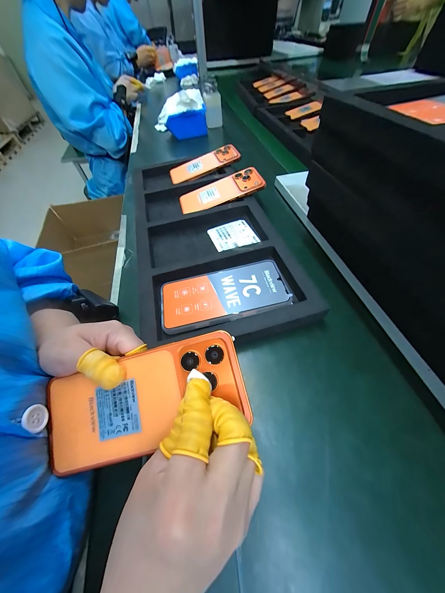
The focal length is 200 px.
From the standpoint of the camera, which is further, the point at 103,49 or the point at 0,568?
the point at 103,49

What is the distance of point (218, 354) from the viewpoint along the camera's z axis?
6.37 inches

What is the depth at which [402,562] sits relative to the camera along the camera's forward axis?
0.475 ft

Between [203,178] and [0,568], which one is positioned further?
[203,178]

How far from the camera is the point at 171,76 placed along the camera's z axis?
1.09 metres

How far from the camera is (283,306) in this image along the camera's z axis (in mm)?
243

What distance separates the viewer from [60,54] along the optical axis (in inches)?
23.05

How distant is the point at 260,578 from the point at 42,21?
1182 millimetres

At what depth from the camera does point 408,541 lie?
0.15 metres

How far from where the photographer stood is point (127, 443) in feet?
0.52

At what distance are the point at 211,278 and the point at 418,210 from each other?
214 millimetres

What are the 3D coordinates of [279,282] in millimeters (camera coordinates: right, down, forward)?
(75, -19, 268)

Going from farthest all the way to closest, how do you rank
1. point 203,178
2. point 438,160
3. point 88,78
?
point 88,78, point 203,178, point 438,160

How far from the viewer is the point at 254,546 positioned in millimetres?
155

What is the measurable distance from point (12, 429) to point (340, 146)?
0.36 metres

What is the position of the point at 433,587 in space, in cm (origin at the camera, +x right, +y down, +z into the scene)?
(14.5, 20.0, 13.9)

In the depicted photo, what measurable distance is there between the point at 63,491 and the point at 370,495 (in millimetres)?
242

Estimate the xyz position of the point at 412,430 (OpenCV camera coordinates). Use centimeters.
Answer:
(17.5, 12.3, 18.6)

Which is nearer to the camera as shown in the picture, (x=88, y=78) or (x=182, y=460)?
(x=182, y=460)

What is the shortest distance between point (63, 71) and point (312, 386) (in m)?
1.03

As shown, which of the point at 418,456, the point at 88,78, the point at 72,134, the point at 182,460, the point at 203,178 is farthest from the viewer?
the point at 72,134

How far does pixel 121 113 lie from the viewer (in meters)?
0.76

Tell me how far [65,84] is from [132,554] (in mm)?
1029
